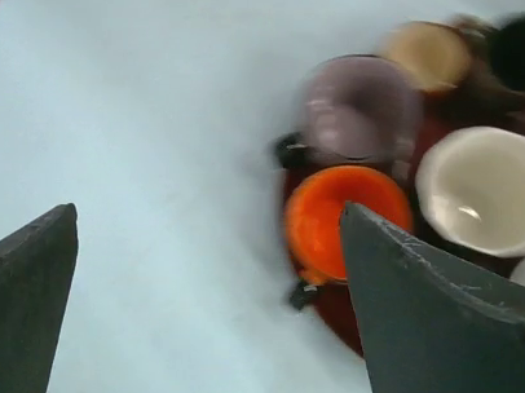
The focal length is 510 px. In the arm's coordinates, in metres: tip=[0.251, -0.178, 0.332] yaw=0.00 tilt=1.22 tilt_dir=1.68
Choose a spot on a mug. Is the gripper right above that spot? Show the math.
Mug: at (493, 190)
Where the gripper would land: (306, 279)
Gap right in the image ≈ 0.128 m
Gap up in the image ≈ 0.051 m
Image right, in the arm's axes = (cos(yaw), sin(yaw)) = (cos(0.00), sin(0.00)) = (1.000, 0.000)
Image up, in the arm's axes = (-sin(yaw), cos(yaw)) = (0.000, 1.000)
Move = gap right · image right + gap up · image up = 0.128 · (1.000, 0.000) + 0.051 · (0.000, 1.000) = (0.128, 0.051) m
Target = tip + move = (0.251, -0.178) + (0.128, 0.051) = (0.379, -0.127) m
Length of the move = √(0.128² + 0.051²) = 0.138 m
Lined up (within 0.02 m)? 0.138 ≥ 0.02, so no
